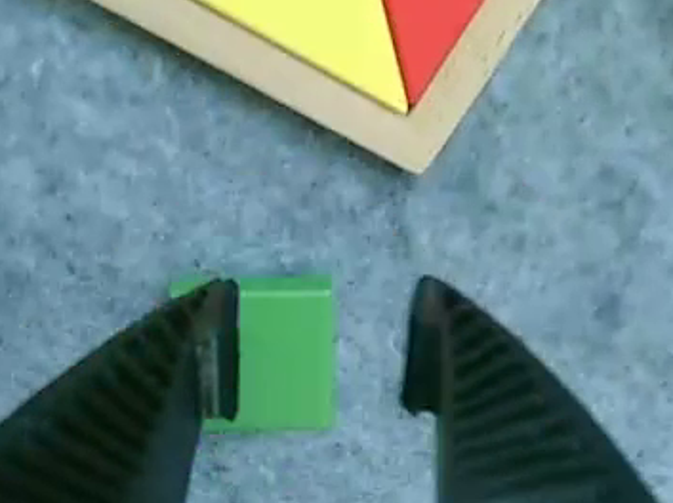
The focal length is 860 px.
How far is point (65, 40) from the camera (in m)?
0.17
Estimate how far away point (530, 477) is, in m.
0.09
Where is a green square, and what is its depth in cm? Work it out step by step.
Position in the image: (285, 321)
Endpoints: (269, 279), (269, 429)
Size in the image = 429 − 279 = 150 px
Physical size ≈ 3.3 cm
Distance = focal length × physical size / size in the image = 860 × 3.3 / 150 = 18.9 cm
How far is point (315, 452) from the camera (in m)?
0.20
